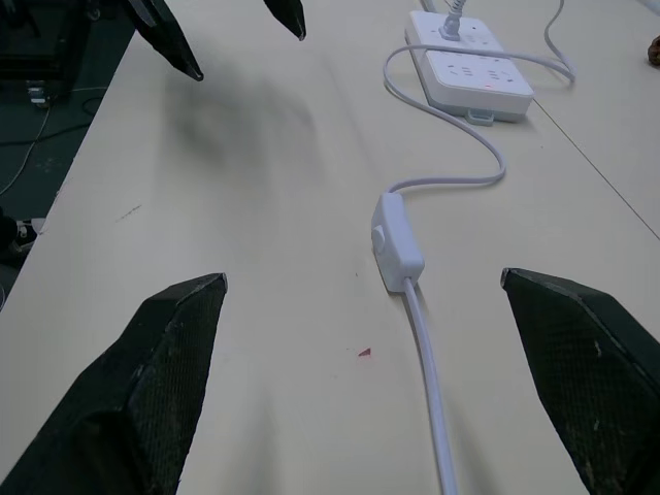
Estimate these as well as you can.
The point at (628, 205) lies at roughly 31 centimetres from the camera.
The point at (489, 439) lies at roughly 17 centimetres from the camera.
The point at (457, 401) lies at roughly 18 centimetres from the camera.
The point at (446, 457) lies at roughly 16 centimetres from the camera.
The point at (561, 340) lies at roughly 8 centimetres from the camera.
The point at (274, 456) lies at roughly 16 centimetres from the camera.
